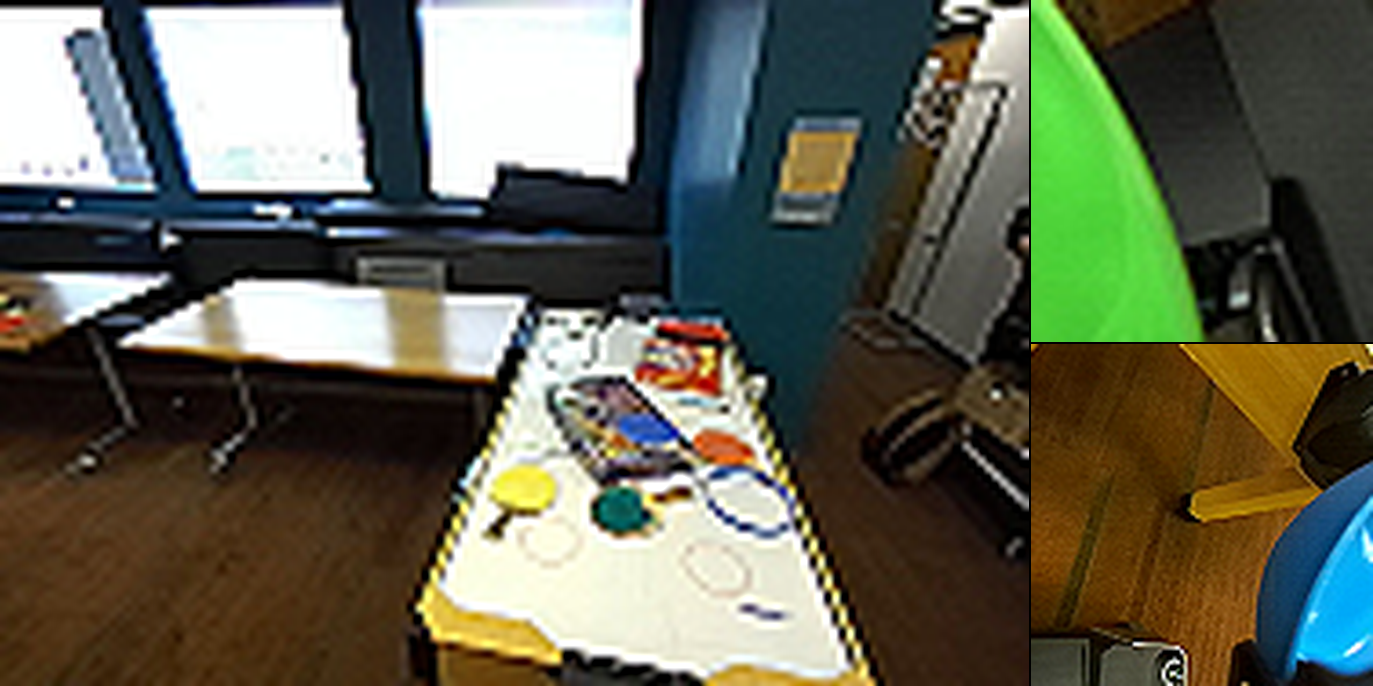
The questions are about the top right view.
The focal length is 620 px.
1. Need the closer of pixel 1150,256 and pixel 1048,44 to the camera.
pixel 1150,256
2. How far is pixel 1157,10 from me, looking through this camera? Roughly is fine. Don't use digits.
ninety centimetres
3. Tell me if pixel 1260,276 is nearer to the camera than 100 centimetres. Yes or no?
yes
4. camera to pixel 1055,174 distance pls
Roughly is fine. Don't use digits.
fifteen centimetres
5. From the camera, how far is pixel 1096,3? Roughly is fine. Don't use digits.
ninety-four centimetres
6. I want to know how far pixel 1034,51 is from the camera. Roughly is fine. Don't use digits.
fifteen centimetres
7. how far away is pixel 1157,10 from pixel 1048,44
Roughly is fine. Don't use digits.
seventy-nine centimetres
